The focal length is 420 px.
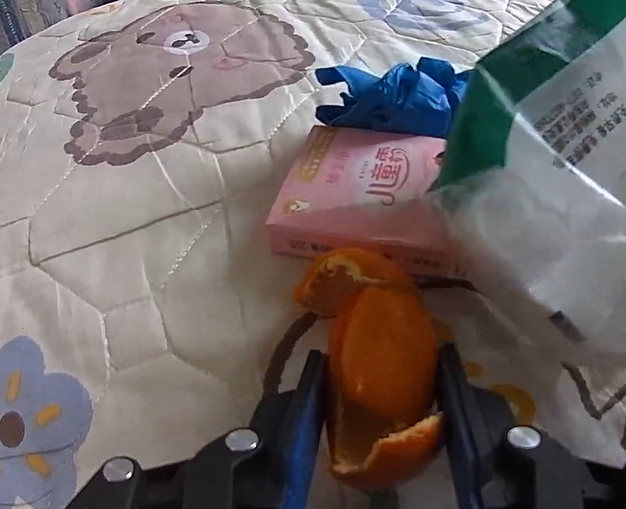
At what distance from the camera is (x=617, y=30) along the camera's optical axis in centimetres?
10.3

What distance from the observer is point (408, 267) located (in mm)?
148

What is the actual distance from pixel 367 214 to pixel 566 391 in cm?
9.7

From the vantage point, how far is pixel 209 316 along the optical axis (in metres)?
0.15

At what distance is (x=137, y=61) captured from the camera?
27.6 cm

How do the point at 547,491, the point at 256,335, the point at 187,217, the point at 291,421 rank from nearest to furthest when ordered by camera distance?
the point at 547,491 < the point at 291,421 < the point at 256,335 < the point at 187,217

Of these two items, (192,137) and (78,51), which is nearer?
(192,137)

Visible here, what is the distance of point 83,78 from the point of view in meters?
0.27

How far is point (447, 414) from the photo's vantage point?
0.09m

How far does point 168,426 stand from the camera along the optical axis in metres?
0.12

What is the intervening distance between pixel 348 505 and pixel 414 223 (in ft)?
0.32

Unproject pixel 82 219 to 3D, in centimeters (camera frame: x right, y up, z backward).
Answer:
(-11.5, 1.7, -18.2)

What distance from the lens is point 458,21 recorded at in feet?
0.98

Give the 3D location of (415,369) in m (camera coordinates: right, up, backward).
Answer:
(0.026, -0.030, -0.102)

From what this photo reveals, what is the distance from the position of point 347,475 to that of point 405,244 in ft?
0.26

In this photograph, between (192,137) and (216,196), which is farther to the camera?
(192,137)

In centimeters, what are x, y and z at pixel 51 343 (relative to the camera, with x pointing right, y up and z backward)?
(-11.0, -3.5, -14.5)

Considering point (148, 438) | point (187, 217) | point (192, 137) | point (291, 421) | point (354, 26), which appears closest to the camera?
point (291, 421)

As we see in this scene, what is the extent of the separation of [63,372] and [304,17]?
30.6 cm

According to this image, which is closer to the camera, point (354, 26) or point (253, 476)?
point (253, 476)

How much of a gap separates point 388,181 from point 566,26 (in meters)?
0.09

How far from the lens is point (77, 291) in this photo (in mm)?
159

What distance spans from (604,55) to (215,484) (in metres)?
0.16
